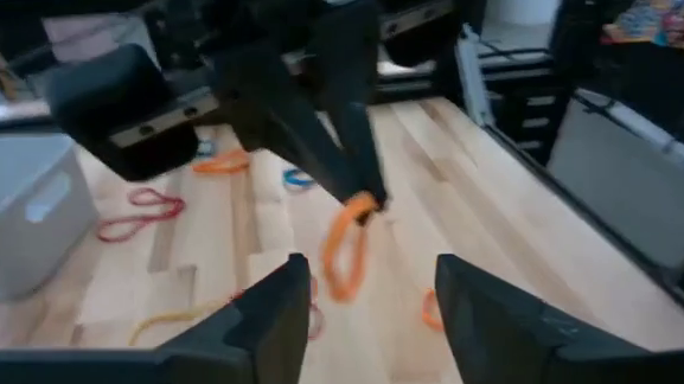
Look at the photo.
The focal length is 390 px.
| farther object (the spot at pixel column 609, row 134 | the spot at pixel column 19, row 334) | the spot at pixel column 609, row 134 |
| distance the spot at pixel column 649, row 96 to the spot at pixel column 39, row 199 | 2590 mm |
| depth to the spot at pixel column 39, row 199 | 310 mm |
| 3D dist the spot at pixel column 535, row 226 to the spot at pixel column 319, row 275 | 209 mm |
